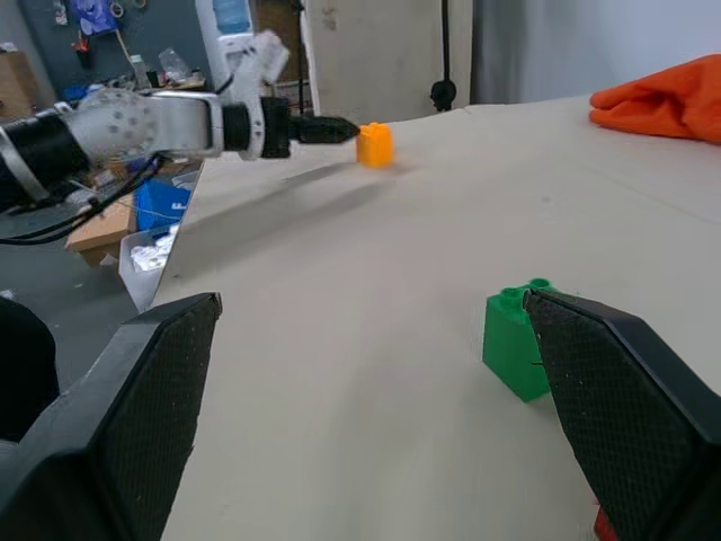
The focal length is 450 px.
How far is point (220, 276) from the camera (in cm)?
33.0
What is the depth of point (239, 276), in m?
0.326
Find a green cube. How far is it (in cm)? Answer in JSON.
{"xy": [521, 345], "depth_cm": 18.8}
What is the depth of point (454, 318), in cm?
25.4
